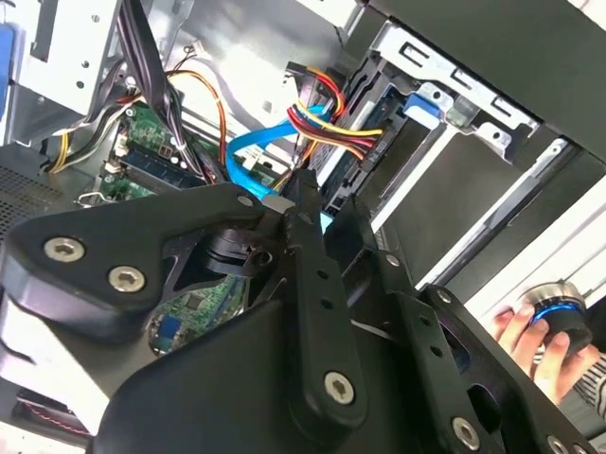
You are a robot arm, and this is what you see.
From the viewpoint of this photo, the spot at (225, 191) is 0.11 m away.
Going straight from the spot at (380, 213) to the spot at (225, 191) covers 0.12 m.
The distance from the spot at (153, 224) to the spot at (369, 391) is 0.06 m.
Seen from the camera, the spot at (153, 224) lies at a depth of 0.08 m.
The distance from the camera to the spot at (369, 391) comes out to 0.07 m.
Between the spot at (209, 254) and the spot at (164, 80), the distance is 0.15 m.
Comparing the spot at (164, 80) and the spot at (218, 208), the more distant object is the spot at (164, 80).
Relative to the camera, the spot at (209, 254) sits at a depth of 0.10 m.
